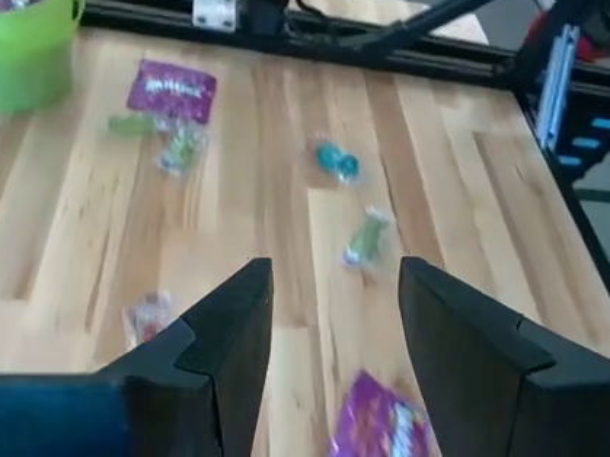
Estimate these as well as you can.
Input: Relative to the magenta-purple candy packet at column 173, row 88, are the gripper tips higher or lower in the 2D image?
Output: In the 2D image, the gripper tips appear lower than the magenta-purple candy packet at column 173, row 88.
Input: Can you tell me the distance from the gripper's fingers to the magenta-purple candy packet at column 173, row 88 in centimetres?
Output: The distance from the fingertips to the magenta-purple candy packet at column 173, row 88 is 44.0 centimetres.
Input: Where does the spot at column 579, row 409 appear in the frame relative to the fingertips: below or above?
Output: The spot at column 579, row 409 appears below the fingertips in the frame.
